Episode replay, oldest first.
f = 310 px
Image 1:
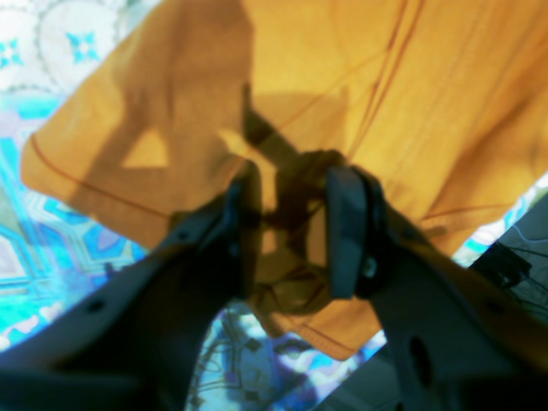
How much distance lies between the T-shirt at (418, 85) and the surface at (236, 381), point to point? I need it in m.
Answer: 0.18
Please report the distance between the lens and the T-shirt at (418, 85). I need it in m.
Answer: 0.12
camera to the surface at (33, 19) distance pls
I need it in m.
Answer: 0.12
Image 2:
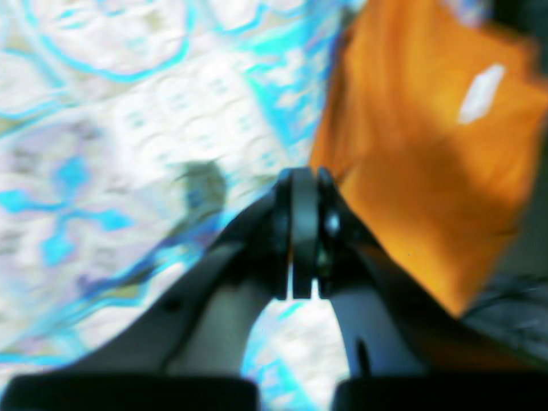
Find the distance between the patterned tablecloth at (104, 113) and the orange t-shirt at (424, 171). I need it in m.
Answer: 0.21
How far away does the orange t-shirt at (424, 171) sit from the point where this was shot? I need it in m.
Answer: 0.21
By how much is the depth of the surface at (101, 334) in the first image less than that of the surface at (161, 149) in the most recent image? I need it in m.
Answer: 0.14
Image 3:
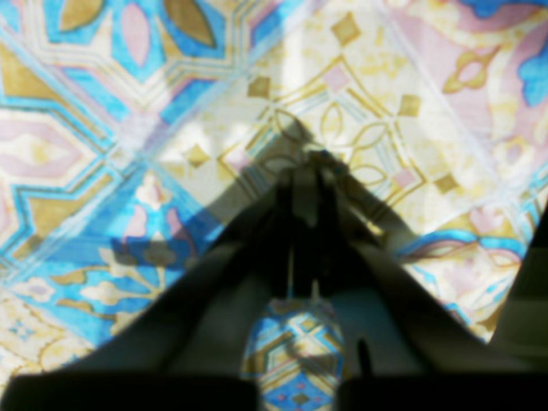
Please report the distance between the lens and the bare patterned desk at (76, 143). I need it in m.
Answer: 0.12
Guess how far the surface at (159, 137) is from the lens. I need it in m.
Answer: 0.11
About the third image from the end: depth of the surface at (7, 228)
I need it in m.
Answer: 0.15
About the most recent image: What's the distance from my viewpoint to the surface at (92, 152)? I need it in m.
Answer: 0.12
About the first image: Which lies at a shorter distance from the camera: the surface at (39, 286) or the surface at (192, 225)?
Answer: surface at (192, 225)
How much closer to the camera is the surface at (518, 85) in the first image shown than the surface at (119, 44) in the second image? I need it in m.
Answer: 0.07
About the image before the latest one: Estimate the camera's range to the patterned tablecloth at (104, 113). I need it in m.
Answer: 0.19
